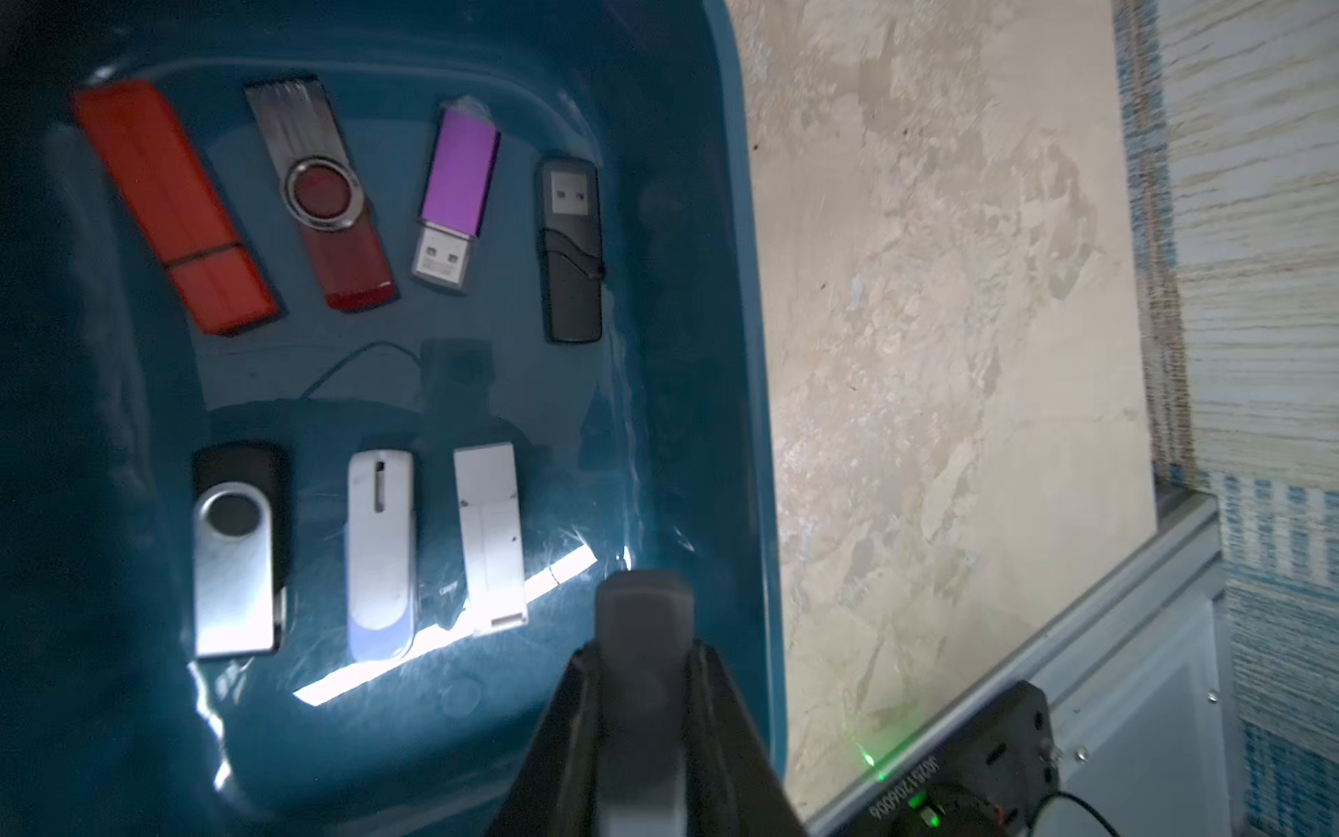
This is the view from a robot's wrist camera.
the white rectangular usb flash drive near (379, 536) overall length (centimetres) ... 5.7
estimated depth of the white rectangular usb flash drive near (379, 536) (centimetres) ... 13.3
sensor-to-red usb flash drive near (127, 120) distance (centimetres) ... 10.9
